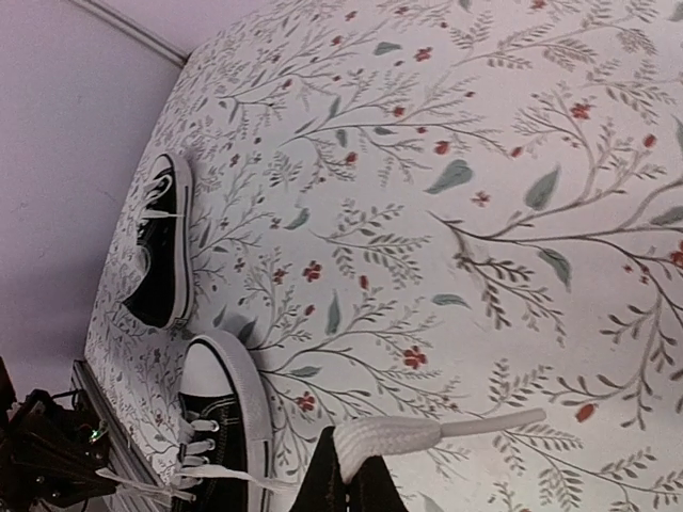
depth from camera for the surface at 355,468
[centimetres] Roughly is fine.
I'd estimate 7 cm.
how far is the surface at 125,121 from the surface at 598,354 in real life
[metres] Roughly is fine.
Best guess: 0.87 m.
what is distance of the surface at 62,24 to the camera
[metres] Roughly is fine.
0.50 m or so.
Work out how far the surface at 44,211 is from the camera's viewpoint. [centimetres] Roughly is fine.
Approximately 56 cm.
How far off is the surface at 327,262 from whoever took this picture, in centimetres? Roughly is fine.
I'd say 27 cm.
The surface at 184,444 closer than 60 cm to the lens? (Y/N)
Y
